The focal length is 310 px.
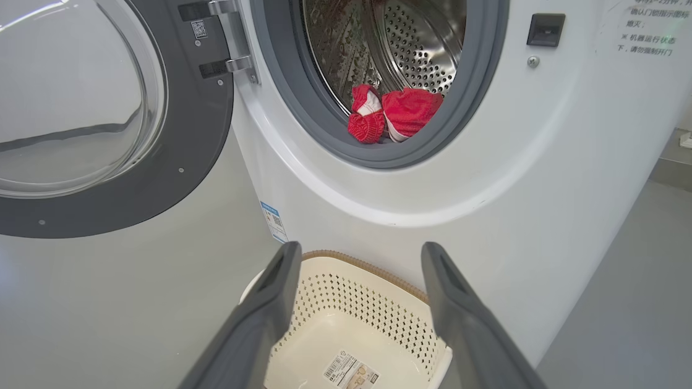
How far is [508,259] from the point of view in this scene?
0.309 metres

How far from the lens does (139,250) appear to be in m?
0.767

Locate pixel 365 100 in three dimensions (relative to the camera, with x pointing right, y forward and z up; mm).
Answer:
(28, 444, 136)

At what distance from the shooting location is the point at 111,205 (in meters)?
0.447

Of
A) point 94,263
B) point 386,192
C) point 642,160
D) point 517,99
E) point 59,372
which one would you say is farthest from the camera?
point 94,263

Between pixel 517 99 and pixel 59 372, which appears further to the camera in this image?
pixel 59 372

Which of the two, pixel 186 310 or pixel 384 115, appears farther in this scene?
pixel 186 310

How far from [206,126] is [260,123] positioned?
3.30 inches

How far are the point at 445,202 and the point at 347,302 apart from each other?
0.290m

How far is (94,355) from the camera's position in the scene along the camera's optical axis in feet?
1.739

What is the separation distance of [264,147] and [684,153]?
3.310 ft

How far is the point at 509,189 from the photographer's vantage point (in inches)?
10.63

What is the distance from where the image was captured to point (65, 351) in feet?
1.782

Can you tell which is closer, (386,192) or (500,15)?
(500,15)

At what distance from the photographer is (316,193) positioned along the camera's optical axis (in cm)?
49.4

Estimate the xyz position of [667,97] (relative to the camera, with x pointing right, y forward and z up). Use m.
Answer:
(0.193, 0.172, 0.058)

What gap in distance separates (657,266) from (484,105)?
60.4 centimetres

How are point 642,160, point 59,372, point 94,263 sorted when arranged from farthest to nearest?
point 94,263
point 59,372
point 642,160

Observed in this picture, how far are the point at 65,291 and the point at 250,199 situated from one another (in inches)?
18.54

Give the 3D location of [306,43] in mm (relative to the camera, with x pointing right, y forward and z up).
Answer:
(-60, 463, 229)

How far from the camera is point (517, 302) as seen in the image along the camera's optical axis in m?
0.329

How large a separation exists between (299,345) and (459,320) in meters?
0.507

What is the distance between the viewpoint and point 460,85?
27.0 centimetres
